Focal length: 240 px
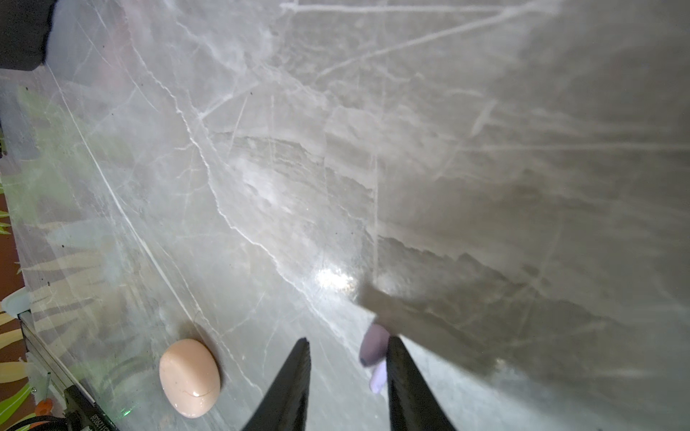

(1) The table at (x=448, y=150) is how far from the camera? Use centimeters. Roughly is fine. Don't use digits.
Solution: eight centimetres
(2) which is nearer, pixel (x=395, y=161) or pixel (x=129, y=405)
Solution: pixel (x=395, y=161)
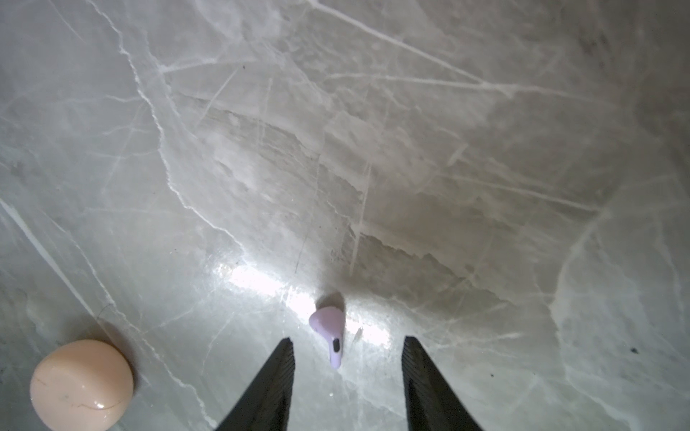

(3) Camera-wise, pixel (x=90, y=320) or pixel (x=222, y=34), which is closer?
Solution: pixel (x=222, y=34)
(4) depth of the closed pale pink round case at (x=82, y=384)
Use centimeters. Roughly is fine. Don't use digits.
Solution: twelve centimetres
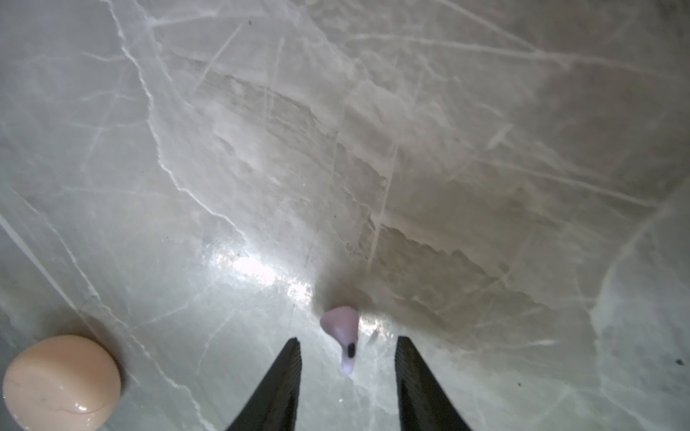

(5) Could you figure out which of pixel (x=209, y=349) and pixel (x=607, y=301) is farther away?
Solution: pixel (x=209, y=349)
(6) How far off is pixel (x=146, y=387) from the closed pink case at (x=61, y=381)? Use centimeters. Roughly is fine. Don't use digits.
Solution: three centimetres
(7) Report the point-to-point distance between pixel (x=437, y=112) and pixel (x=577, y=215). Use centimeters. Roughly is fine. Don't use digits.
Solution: seven centimetres
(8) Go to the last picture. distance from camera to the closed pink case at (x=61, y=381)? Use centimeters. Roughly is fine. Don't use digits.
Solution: eleven centimetres
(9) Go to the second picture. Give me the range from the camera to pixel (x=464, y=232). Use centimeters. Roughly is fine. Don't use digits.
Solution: eleven centimetres
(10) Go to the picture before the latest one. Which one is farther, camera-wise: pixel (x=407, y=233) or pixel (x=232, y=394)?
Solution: pixel (x=232, y=394)
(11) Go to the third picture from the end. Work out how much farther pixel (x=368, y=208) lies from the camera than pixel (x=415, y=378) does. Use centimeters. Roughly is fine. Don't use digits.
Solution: three centimetres
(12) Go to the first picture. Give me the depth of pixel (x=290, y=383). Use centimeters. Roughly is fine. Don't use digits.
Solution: seven centimetres
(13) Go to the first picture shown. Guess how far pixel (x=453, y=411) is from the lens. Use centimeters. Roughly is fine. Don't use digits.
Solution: ten centimetres
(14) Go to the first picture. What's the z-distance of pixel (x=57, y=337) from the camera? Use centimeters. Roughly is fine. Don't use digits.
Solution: thirty-five centimetres
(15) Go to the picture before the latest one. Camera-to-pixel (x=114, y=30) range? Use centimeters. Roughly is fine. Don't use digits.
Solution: eleven centimetres
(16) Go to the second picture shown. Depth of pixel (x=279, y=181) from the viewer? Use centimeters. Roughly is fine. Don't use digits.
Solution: twelve centimetres
